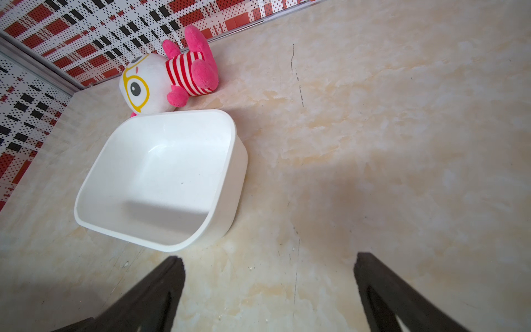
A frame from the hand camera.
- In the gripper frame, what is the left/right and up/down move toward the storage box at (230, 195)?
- left by 4.3 cm; down by 4.0 cm
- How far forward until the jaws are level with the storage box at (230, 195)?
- 11.5 cm
